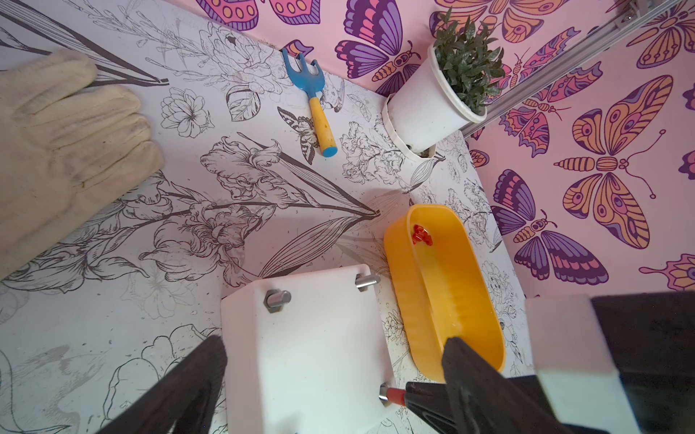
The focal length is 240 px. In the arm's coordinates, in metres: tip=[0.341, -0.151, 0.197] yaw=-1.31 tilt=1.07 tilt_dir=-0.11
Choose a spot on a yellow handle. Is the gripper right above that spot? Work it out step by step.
Yellow handle: at (313, 101)
Going straight down, the gripper lands at: (267, 351)
Gap right in the picture ≈ 0.063 m
Gap up in the picture ≈ 0.346 m
Picture right, in the arm's axes = (cos(yaw), sin(yaw)) = (cos(-1.31), sin(-1.31)) = (0.258, -0.966)
Picture up, in the arm's axes = (-sin(yaw), cos(yaw)) = (0.966, 0.258)
Move = gap right × picture right + gap up × picture up = 0.063 × (0.258, -0.966) + 0.346 × (0.966, 0.258) = (0.350, 0.028) m
New position = tip + move = (0.341, -0.151) + (0.350, 0.028) = (0.691, -0.123) m
Distance to move = √(0.350² + 0.028²) = 0.351 m
Lined up (within 0.02 m)? 0.351 ≥ 0.02, so no
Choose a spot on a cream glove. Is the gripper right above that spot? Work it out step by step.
Cream glove: at (56, 142)
Going straight down, the gripper lands at: (267, 351)
Gap right in the picture ≈ -0.173 m
Gap up in the picture ≈ 0.149 m
Picture right, in the arm's axes = (cos(yaw), sin(yaw)) = (cos(-1.31), sin(-1.31)) = (0.258, -0.966)
Picture up, in the arm's axes = (-sin(yaw), cos(yaw)) = (0.966, 0.258)
Move = gap right × picture right + gap up × picture up = -0.173 × (0.258, -0.966) + 0.149 × (0.966, 0.258) = (0.099, 0.206) m
New position = tip + move = (0.341, -0.151) + (0.099, 0.206) = (0.440, 0.055) m
Distance to move = √(0.099² + 0.206²) = 0.229 m
Lined up (within 0.02 m)? 0.229 ≥ 0.02, so no
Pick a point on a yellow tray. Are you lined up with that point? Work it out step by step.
Yellow tray: at (406, 301)
Going straight down, the gripper lands at: (267, 351)
Gap right in the picture ≈ 0.228 m
Gap up in the picture ≈ 0.061 m
Picture right, in the arm's axes = (cos(yaw), sin(yaw)) = (cos(-1.31), sin(-1.31)) = (0.258, -0.966)
Picture up, in the arm's axes = (-sin(yaw), cos(yaw)) = (0.966, 0.258)
Move = gap right × picture right + gap up × picture up = 0.228 × (0.258, -0.966) + 0.061 × (0.966, 0.258) = (0.118, -0.205) m
New position = tip + move = (0.341, -0.151) + (0.118, -0.205) = (0.459, -0.356) m
Distance to move = √(0.118² + (-0.205)²) = 0.237 m
Lined up (within 0.02 m)? 0.237 ≥ 0.02, so no
